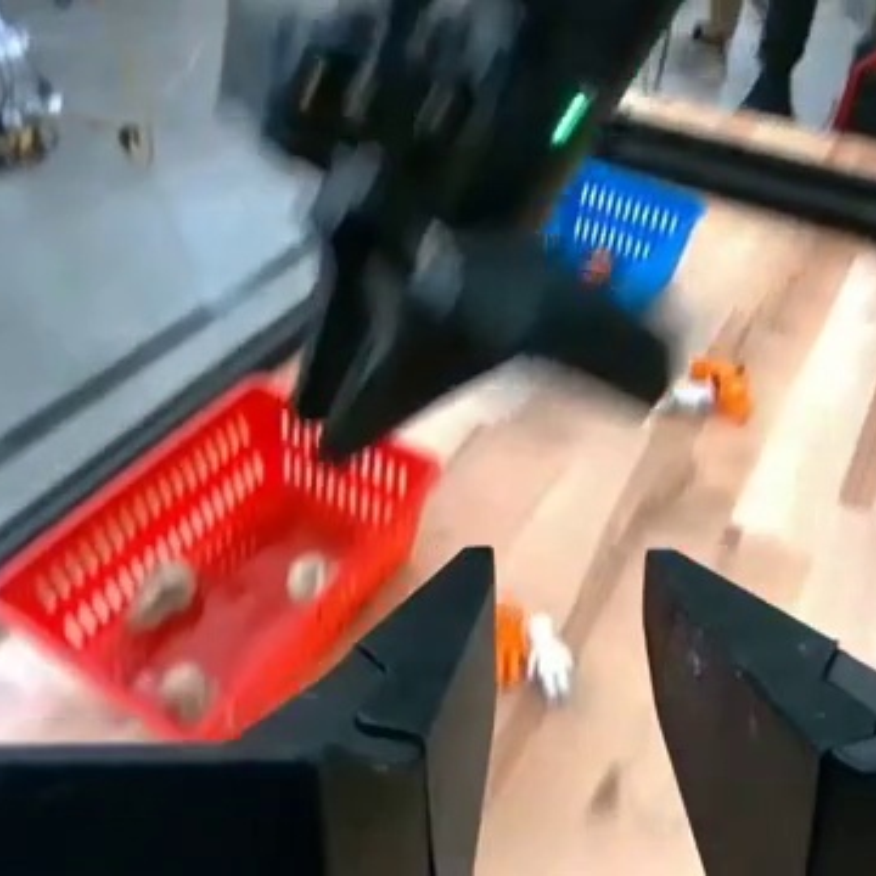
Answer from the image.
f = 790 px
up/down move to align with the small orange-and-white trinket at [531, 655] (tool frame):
0.142 metres down.
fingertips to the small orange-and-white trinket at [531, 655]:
0.235 metres.
